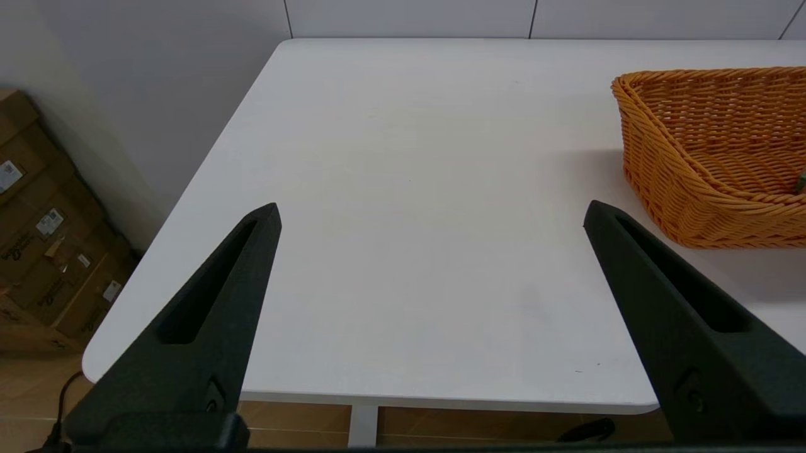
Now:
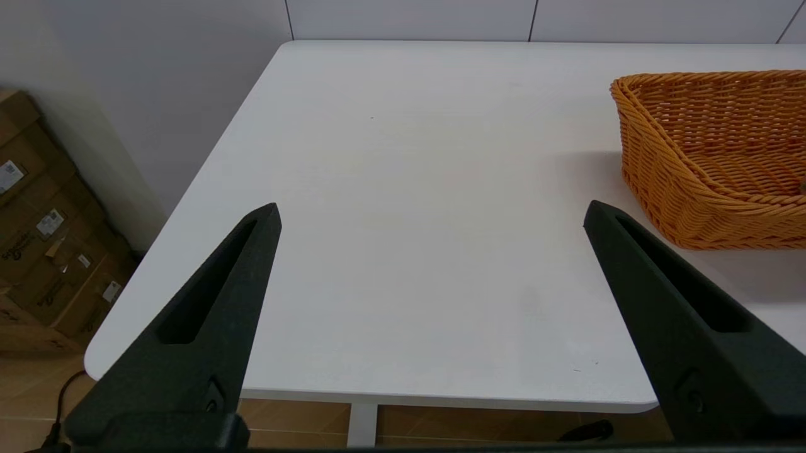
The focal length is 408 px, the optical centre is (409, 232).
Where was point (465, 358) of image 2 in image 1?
[465, 359]
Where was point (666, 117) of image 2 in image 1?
[668, 115]
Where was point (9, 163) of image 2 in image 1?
[7, 163]
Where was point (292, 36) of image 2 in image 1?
[291, 34]
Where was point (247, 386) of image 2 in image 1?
[246, 387]
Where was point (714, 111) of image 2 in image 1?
[716, 108]
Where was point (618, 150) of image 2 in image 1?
[620, 148]
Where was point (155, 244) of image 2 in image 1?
[153, 243]
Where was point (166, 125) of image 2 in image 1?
[165, 124]
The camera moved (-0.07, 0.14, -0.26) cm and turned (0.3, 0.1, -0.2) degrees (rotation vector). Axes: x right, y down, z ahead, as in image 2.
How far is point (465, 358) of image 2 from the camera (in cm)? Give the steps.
Same point in image 1: (465, 359)
Lens distortion: small
With the camera's turn undone = (465, 359) rotated by (-0.3, -0.1, 0.2) degrees = (464, 362)
Parallax in y = 362 - 358 = 4 px, too small to triangulate
Depth by eye ≈ 28.9 cm
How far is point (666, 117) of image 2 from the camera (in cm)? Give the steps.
Same point in image 1: (668, 115)
Lens distortion: small
With the camera's turn undone = (668, 115) rotated by (-0.3, -0.1, 0.2) degrees = (667, 118)
Parallax in x = 667 - 666 = 1 px, too small to triangulate
Depth by eye ≈ 41.5 cm
